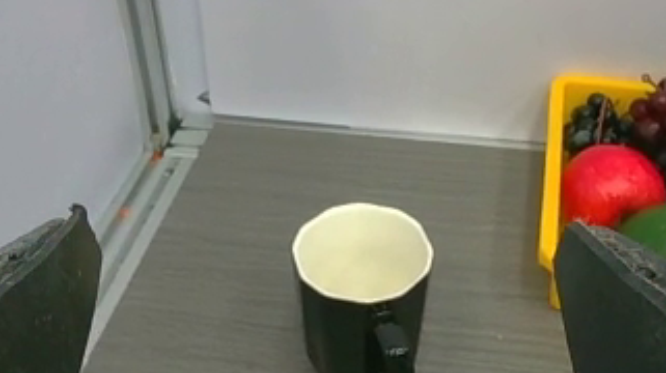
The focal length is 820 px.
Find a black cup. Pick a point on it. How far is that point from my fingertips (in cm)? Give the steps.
Where the fingertips would meet: pixel (332, 247), depth ≈ 14.9 cm
Black cup: pixel (359, 255), depth ≈ 51.8 cm
Forward = object depth − fingertip depth = 51.8 − 14.9 = 36.9 cm
Right of the fingertips ≈ 0.9 cm
Down from the fingertips ≈ 5.1 cm
Straight-line distance = √(forward² + right² + down²) = √(36.9² + 0.9² + 5.1²) = 37.3 cm
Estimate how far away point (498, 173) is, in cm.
71.9
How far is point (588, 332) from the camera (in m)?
0.13
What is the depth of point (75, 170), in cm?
67.6
